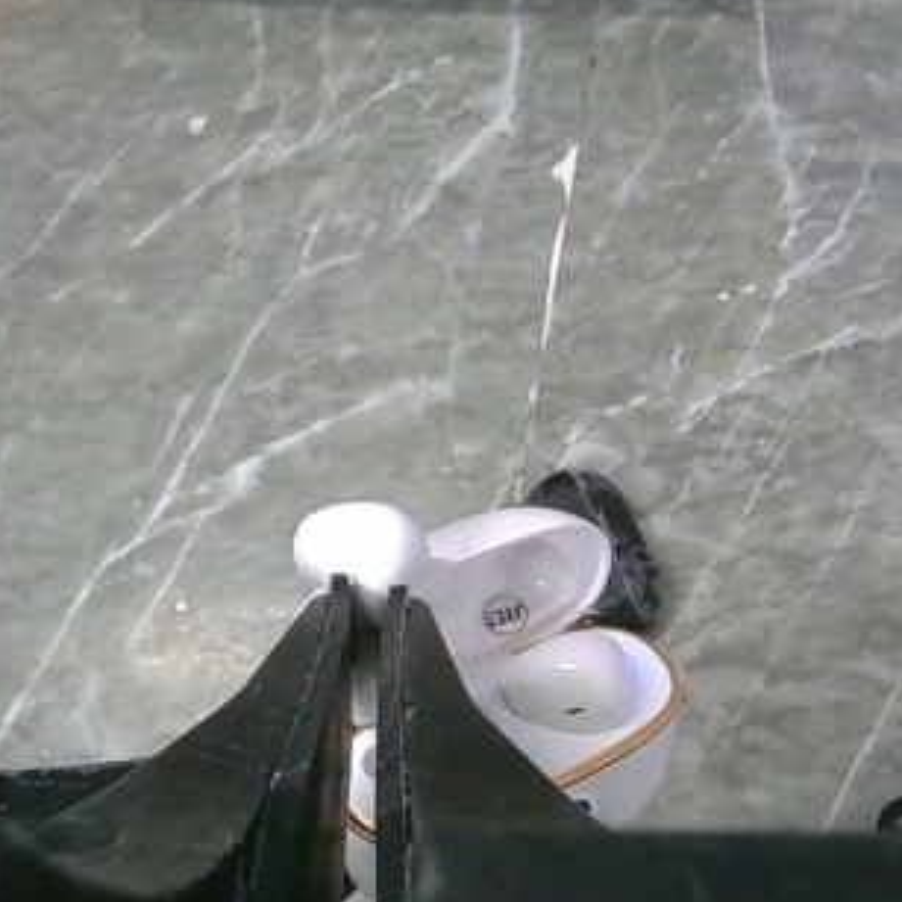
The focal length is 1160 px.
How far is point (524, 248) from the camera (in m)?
0.487
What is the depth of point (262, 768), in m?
0.091
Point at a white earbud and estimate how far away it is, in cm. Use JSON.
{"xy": [568, 683], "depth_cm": 16.6}
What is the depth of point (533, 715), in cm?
16.4
